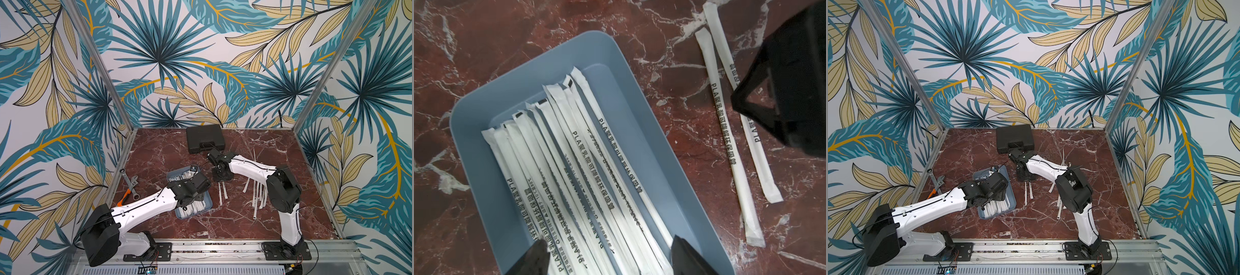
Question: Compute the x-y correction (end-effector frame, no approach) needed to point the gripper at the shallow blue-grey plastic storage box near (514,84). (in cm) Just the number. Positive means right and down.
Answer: [-10, -6]

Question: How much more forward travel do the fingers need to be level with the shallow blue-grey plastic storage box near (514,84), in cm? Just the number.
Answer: 13

